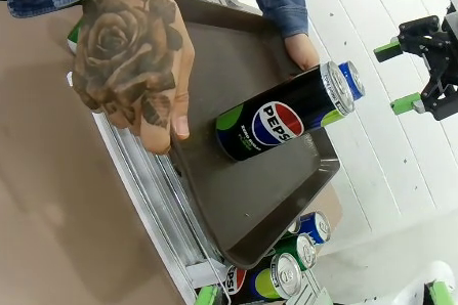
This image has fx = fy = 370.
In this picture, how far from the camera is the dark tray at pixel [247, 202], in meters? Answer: Roughly 0.421 meters
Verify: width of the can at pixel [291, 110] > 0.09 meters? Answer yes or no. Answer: No
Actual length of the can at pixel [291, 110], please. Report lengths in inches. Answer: Roughly 5.9 inches
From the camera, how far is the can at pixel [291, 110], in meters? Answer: Roughly 0.357 meters
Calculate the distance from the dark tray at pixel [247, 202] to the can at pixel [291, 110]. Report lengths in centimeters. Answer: Roughly 12.3 centimeters
